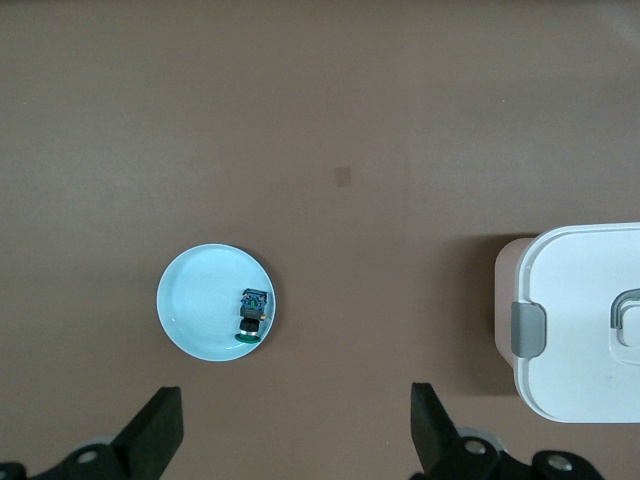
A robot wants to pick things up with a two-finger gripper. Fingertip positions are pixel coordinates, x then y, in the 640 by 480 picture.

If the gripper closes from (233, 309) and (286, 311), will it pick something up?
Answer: Yes

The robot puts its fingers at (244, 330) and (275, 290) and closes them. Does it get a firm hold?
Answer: No

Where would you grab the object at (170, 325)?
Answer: [[237, 295], [278, 323]]

